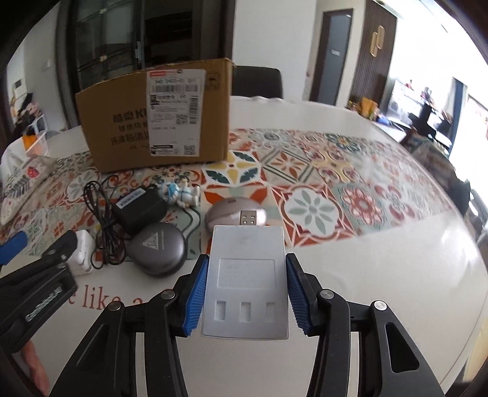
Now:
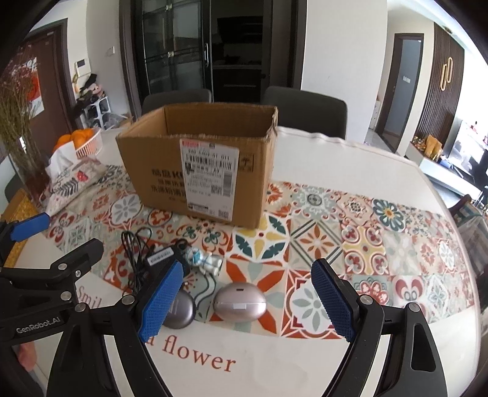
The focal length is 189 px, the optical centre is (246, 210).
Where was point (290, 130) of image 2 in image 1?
[232, 97]
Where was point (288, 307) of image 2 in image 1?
[287, 217]
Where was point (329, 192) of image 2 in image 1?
[282, 131]
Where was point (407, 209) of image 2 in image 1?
[357, 139]
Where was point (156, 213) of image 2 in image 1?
[115, 177]
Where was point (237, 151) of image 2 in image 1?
[203, 72]
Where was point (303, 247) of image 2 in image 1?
[276, 168]
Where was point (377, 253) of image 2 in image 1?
[346, 168]
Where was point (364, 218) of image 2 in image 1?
[322, 145]
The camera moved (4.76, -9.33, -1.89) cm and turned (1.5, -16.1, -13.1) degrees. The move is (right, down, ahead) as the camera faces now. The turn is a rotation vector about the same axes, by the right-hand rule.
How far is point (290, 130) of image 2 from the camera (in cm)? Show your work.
In image 1: (232, 97)
Lens distortion: too large to triangulate
Estimated depth ≈ 56.6 cm
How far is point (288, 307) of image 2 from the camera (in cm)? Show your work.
In image 1: (287, 217)
Lens distortion: too large to triangulate
Estimated depth ≈ 21.4 cm
